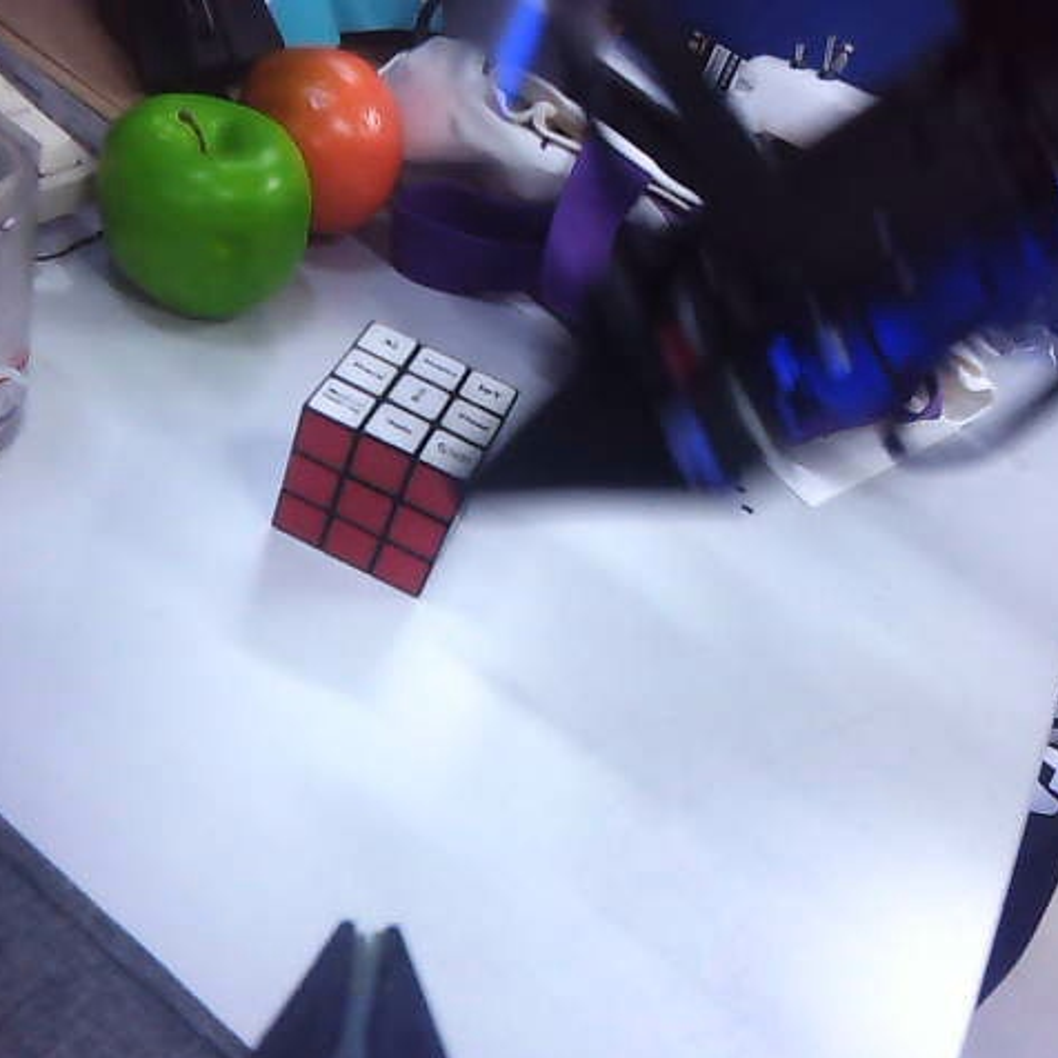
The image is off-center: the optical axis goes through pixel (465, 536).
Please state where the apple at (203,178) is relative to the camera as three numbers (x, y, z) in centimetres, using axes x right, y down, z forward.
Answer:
(-9.1, -12.4, 35.3)
